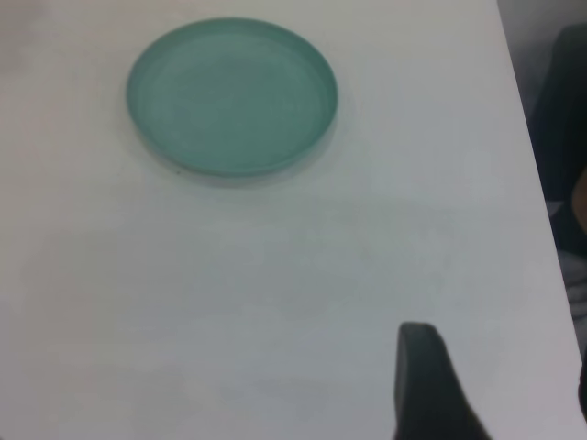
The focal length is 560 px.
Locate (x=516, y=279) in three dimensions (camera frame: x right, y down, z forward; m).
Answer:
(0.194, 0.046, 0.479)

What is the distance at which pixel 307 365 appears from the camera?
432 millimetres

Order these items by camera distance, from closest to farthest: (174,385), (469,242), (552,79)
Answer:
(174,385), (469,242), (552,79)

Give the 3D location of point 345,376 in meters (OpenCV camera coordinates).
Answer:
(0.044, 0.117, 0.429)

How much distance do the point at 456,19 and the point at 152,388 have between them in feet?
1.677

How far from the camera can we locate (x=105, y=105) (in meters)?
0.543

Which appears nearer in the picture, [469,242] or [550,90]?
[469,242]

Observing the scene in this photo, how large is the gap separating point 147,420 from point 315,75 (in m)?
0.361

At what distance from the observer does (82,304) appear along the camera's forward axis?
444 millimetres

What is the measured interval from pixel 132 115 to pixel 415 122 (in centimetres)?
27.5

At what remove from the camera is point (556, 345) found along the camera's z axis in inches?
17.78

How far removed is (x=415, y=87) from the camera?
0.583 metres

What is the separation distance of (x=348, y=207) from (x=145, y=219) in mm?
180

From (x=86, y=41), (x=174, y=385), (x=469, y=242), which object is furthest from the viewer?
(x=86, y=41)

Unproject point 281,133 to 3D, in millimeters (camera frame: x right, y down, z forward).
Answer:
(-7, -88, 534)

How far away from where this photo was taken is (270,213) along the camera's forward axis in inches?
19.58

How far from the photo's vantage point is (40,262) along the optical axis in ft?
1.508

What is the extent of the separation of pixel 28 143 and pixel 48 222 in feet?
0.289

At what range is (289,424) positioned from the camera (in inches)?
16.10

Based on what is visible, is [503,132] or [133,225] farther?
[503,132]

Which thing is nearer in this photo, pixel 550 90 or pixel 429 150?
pixel 429 150

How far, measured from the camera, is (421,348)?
11.0 cm

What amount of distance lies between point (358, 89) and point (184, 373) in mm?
331
